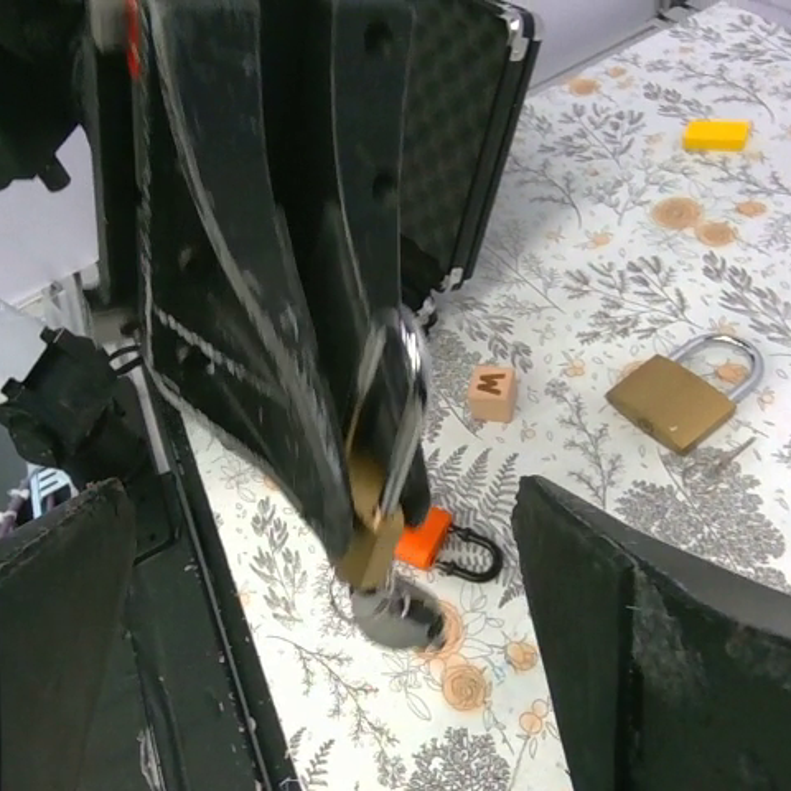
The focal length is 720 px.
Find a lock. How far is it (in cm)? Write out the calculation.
Pixel: (676, 407)
Edges: (668, 356), (723, 422)
Span in the image = √((723 − 668)² + (422 − 356)²) = 86 px
Physical span ≈ 6.0 cm
Distance = focal length × physical span / span in the image = 720 × 6.0 / 86 = 50.2 cm
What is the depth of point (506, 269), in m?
0.625
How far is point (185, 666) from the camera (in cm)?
49.1
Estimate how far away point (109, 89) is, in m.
0.160
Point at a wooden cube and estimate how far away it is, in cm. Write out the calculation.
Pixel: (491, 394)
Edges: (492, 366), (492, 421)
Span in the image = 421 − 366 = 55 px
Physical span ≈ 4.0 cm
Distance = focal length × physical span / span in the image = 720 × 4.0 / 55 = 52.4 cm
